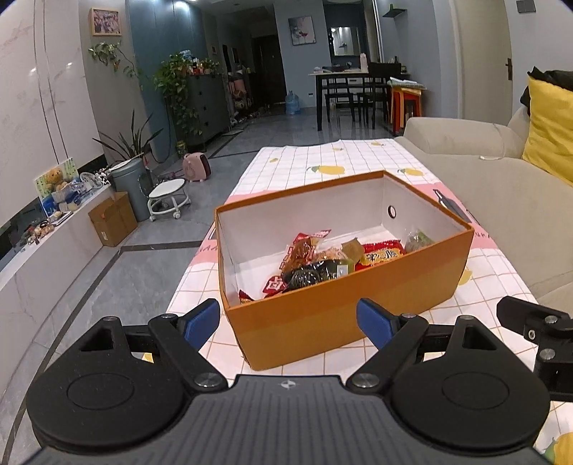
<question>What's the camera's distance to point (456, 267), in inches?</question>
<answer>11.2 inches</answer>
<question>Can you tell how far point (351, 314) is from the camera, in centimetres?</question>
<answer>26.2 centimetres</answer>
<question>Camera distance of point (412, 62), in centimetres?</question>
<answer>236.4 centimetres</answer>
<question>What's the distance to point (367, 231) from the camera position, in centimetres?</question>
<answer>47.6 centimetres</answer>
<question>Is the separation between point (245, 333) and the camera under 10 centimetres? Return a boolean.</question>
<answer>false</answer>
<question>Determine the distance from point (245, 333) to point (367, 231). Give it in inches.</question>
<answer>12.6 inches</answer>
